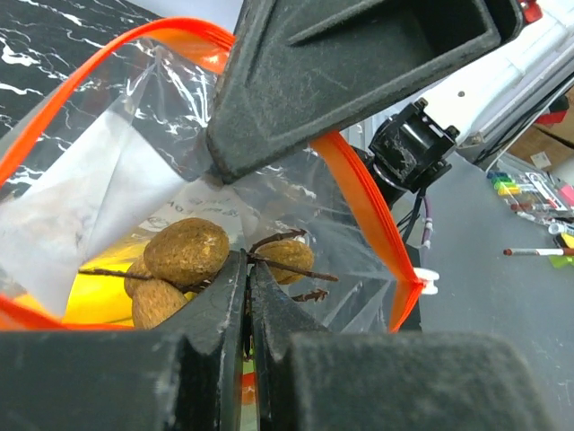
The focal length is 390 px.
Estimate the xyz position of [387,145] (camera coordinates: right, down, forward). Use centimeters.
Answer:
(11.3, -8.0, 45.6)

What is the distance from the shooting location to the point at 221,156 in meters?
0.083

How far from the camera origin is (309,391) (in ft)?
0.105

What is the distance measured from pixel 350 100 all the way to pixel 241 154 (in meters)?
0.033

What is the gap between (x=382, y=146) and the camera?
0.459 metres

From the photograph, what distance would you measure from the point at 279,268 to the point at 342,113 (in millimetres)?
66

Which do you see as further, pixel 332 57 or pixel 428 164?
pixel 428 164

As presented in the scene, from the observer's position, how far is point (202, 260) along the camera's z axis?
0.125 metres

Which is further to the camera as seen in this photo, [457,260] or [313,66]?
[457,260]

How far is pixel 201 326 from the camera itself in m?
0.081

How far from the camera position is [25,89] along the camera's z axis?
41.1 centimetres

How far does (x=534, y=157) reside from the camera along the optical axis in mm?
2707

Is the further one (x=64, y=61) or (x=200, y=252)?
(x=64, y=61)

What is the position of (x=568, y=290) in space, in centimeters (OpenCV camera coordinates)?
(44.1, 11.8, 64.3)

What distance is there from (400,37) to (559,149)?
3.087 metres

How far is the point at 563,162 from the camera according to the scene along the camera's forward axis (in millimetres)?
2718

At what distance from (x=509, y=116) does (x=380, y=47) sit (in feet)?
2.407
